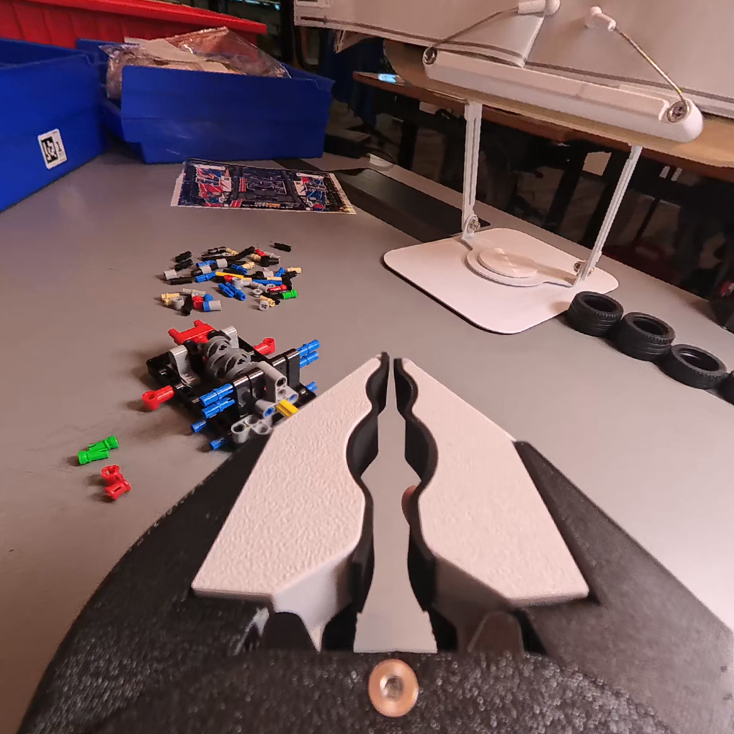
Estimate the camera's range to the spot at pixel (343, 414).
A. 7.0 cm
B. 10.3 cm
B

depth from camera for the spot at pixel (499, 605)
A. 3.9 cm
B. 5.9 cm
B

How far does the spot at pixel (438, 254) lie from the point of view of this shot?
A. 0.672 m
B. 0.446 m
B

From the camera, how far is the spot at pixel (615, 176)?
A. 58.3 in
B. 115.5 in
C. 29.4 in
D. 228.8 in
A

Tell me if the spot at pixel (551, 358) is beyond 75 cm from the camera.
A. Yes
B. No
B

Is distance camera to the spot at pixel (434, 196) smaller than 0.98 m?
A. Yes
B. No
A

